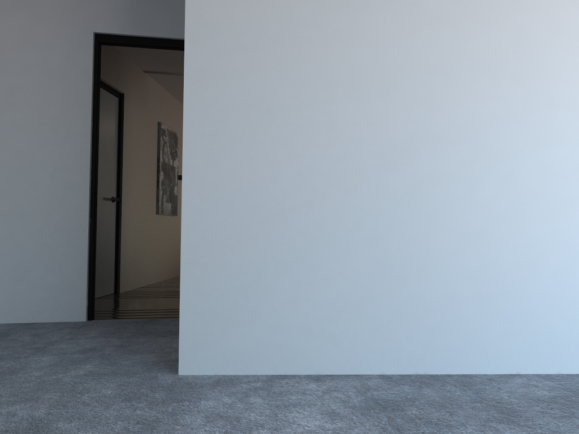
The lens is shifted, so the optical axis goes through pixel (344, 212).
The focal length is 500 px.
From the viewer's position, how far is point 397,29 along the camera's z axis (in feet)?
7.64

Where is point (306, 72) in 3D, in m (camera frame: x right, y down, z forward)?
(-0.17, -0.65, 2.31)

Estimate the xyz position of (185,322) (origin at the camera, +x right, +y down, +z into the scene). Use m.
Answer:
(-0.72, 0.50, 2.24)

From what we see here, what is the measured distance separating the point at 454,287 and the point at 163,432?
1.34m

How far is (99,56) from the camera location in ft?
12.1

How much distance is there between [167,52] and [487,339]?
174 inches

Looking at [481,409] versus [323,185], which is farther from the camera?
[323,185]

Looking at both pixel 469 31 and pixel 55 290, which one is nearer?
pixel 469 31

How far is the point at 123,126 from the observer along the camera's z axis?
206 inches

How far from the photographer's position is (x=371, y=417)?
174 cm

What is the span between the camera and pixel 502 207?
231 cm

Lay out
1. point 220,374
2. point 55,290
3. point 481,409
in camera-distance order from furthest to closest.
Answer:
point 55,290
point 220,374
point 481,409

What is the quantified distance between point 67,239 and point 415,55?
9.06 feet

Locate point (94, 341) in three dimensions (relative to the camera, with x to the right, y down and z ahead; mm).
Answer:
(-1460, 755, 2910)

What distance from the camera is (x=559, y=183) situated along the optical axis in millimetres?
2323

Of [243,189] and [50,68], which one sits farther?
[50,68]

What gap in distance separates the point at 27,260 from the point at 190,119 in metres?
2.08

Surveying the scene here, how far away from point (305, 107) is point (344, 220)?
550 mm

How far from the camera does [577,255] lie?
231 cm

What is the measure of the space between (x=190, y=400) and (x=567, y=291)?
1.71 m

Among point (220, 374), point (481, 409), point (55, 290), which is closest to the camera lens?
point (481, 409)

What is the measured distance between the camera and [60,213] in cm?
353

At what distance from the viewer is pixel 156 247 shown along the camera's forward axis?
20.4ft
